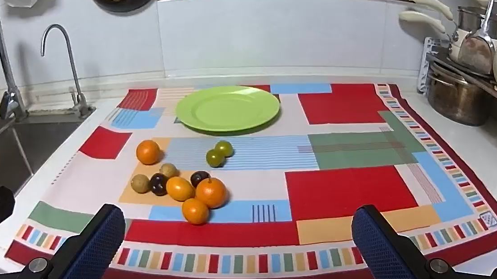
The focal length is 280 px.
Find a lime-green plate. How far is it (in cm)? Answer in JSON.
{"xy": [220, 109], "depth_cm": 60.5}
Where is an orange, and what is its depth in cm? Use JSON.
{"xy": [195, 212], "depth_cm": 31.4}
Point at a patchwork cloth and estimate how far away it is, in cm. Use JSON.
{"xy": [342, 148], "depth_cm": 45.9}
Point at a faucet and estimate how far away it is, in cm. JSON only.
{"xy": [10, 105], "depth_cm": 61.6}
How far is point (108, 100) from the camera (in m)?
0.704
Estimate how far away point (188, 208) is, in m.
0.319
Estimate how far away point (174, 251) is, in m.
0.285
